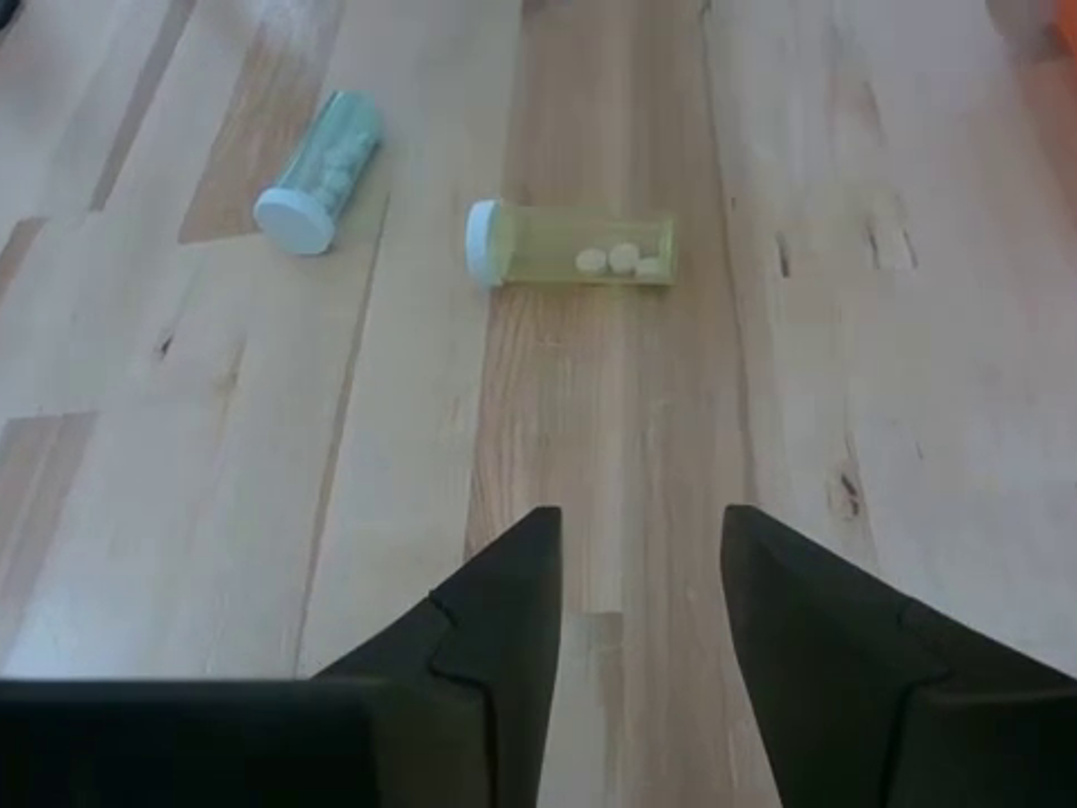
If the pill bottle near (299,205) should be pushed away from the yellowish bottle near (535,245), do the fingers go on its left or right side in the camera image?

right

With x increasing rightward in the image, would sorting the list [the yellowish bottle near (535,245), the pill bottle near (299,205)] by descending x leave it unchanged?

yes

